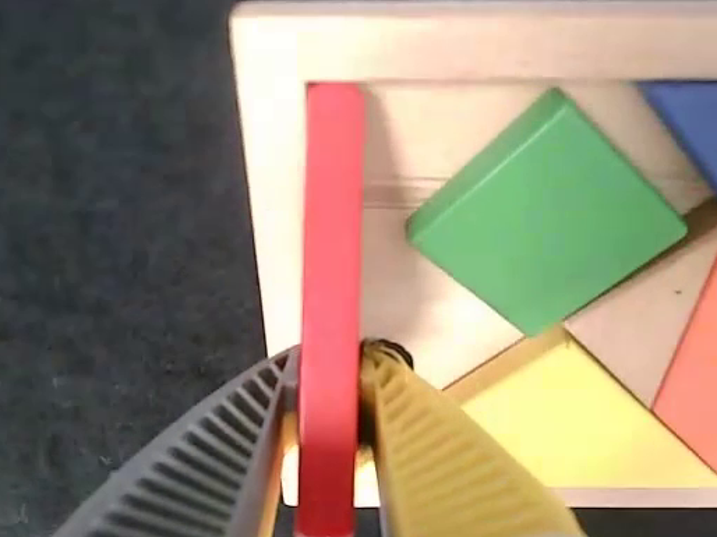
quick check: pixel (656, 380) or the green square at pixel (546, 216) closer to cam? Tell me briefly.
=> Closer: the green square at pixel (546, 216)
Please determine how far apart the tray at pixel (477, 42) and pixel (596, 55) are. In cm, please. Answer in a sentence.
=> They're about 1.7 cm apart.
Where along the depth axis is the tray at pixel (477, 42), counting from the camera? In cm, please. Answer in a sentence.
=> I'd say 9.3 cm.
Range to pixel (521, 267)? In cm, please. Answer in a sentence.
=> The depth is 11.4 cm.
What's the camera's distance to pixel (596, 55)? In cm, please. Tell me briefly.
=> Approximately 9.4 cm.
